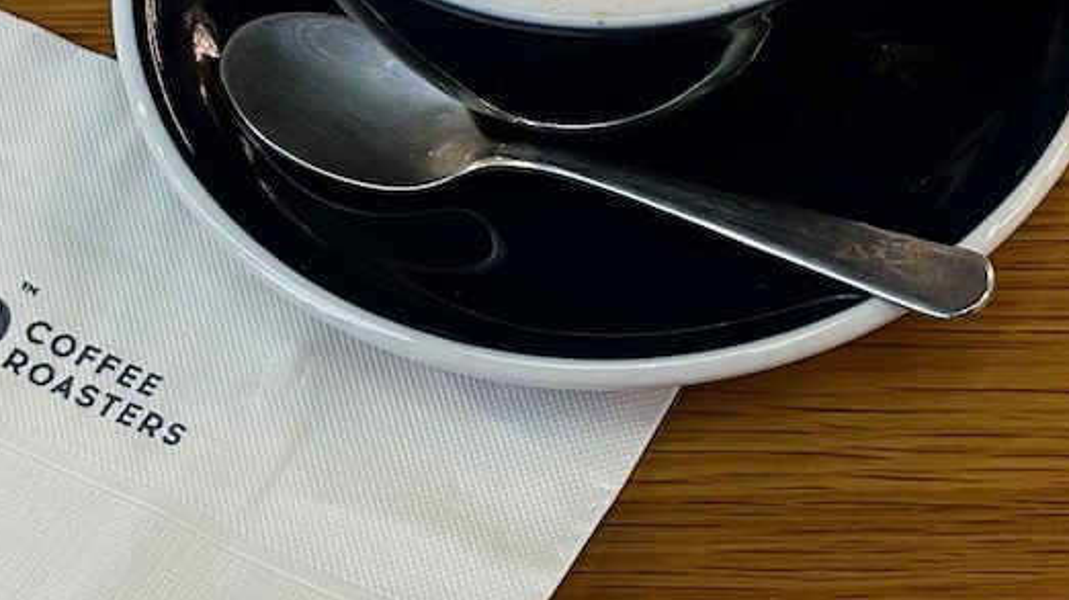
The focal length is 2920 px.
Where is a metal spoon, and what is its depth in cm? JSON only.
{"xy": [441, 142], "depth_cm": 40.1}
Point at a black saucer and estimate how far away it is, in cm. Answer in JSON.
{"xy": [588, 265], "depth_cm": 39.7}
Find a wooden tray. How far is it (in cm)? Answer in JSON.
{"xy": [902, 576], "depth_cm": 39.4}
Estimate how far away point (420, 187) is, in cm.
39.8
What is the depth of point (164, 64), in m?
0.408
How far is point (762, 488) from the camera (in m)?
0.401
